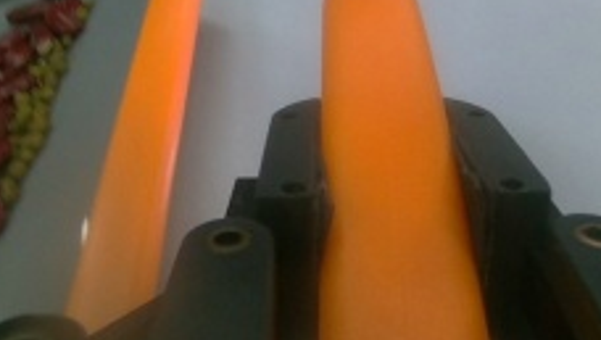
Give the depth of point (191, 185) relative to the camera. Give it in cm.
approx. 18.2 centimetres

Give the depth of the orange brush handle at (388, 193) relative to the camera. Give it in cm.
approx. 8.7 centimetres

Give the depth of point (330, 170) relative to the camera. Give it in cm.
approx. 9.2 centimetres

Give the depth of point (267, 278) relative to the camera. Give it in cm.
approx. 6.6 centimetres

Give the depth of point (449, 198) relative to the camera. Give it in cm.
approx. 8.6 centimetres

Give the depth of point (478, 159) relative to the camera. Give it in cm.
approx. 8.5 centimetres

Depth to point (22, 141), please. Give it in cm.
approx. 18.5 centimetres

